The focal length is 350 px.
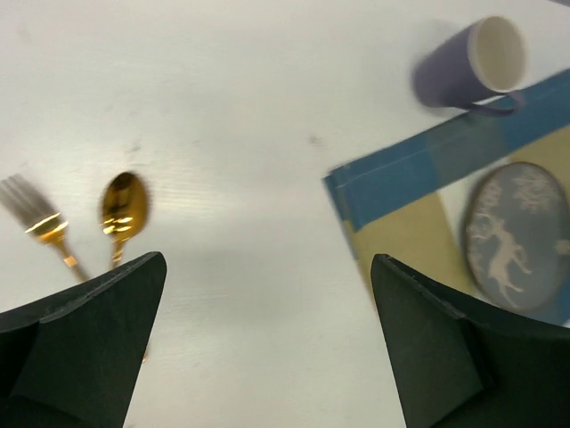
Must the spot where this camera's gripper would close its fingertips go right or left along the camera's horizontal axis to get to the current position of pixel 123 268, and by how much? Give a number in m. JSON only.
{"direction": "left", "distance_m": 0.049}

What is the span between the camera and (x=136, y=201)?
31.6 centimetres

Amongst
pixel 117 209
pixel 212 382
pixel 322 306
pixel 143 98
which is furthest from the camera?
pixel 322 306

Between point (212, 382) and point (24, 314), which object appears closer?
point (24, 314)

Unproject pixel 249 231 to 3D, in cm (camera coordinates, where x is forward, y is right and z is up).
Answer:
(37.4, -3.4, -1.3)

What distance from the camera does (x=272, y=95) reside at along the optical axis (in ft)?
1.247

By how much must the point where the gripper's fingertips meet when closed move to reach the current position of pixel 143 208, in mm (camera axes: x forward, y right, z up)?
(174, -123, 28)

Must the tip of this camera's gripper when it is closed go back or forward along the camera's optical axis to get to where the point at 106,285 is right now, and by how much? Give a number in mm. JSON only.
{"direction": "back", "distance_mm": 47}

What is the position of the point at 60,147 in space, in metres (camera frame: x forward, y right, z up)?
(0.313, -0.201, 0.065)

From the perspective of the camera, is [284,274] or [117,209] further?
[284,274]

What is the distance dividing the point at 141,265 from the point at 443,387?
0.334ft

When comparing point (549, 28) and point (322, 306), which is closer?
point (322, 306)

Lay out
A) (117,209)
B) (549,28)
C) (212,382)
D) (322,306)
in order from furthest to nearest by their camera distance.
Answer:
(549,28), (322,306), (212,382), (117,209)

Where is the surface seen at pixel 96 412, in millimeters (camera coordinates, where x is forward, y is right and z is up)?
(95, -51, -53)

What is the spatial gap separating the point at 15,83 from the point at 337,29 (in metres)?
0.334

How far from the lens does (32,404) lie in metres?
0.072

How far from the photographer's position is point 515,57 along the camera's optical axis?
37.3cm

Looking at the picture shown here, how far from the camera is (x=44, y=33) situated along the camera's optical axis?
30.8cm

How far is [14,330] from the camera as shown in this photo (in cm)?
6.7

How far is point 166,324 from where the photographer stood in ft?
1.137

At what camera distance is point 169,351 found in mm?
348

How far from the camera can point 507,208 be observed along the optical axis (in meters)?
0.490

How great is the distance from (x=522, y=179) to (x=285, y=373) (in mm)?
424

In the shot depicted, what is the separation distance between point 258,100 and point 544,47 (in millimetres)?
467

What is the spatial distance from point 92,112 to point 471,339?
35.3cm

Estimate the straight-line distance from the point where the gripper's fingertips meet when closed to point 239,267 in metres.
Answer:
0.227

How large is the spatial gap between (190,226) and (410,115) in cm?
30.4
